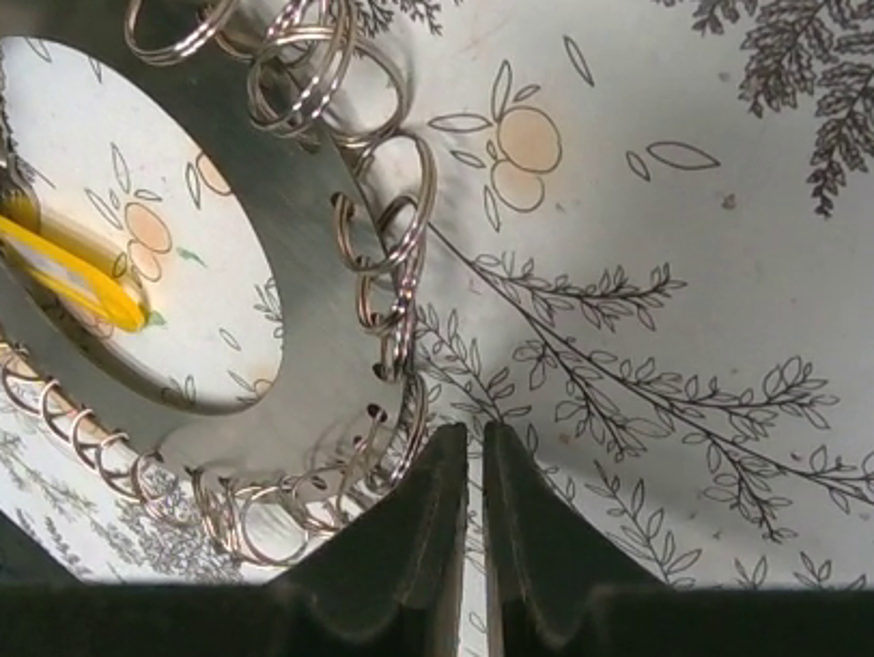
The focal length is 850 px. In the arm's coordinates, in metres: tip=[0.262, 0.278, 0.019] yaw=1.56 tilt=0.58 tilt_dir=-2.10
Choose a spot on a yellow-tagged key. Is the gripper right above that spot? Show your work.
Yellow-tagged key: pixel (52, 263)
Going straight down, the gripper lands at: (478, 435)
Gap right in the picture ≈ -0.114 m
Gap up in the picture ≈ 0.004 m
Picture right, in the arm's axes = (cos(yaw), sin(yaw)) = (cos(1.56), sin(1.56)) = (0.011, 1.000)
Picture up, in the arm's axes = (-sin(yaw), cos(yaw)) = (-1.000, 0.011)
Move = gap right × picture right + gap up × picture up = -0.114 × (0.011, 1.000) + 0.004 × (-1.000, 0.011) = (-0.005, -0.114) m
Goal = tip + move = (0.262, 0.278) + (-0.005, -0.114) = (0.257, 0.164) m
Length of the move = √((-0.005)² + (-0.114)²) = 0.114 m
Lined up (within 0.02 m)? 0.114 ≥ 0.02, so no
